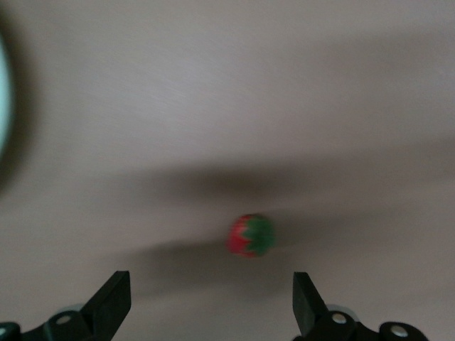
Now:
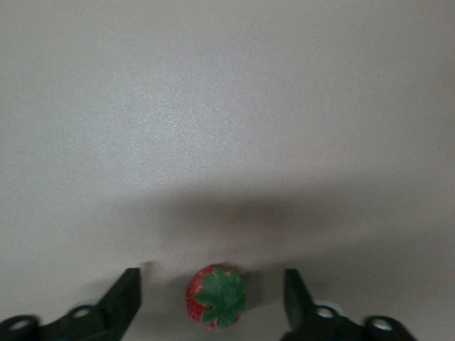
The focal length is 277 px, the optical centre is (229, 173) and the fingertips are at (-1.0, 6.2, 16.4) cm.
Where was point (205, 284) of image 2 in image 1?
[247, 226]
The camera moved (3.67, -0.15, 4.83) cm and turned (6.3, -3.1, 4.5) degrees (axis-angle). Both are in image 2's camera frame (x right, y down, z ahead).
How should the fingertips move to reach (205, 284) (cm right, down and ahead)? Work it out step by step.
Same point in image 1: (247, 226)
Lens distortion: small
Without the rotation = (247, 226) rotated by (-6.3, 3.1, -4.5) degrees = (268, 256)
Disparity in x = 268 - 205 = 63 px
Pixels from centre = 268 - 229 = 39 px
Depth = (focal length · move right - pixels from centre · move ahead) / disparity = (277 · 3.67 - 39 · 4.83) / 63 = (1016.59 - 188.37) / 63 = 828.22 / 63 = 13.1 cm
Right of the camera = (x - centre x) · depth / focal length = (205 - 229) · 13.1 / 277 = -1.1 cm
Down from the camera = (y - centre y) · depth / focal length = (284 - 173) · 13.1 / 277 = 5.2 cm
From the fingertips = (right, down, depth) - fingertips = (-1.1, 5.2, 13.1) - (-1.0, 6.2, 16.4) = (-0.1, -1.0, -3.3) cm
Between the fingers? maybe
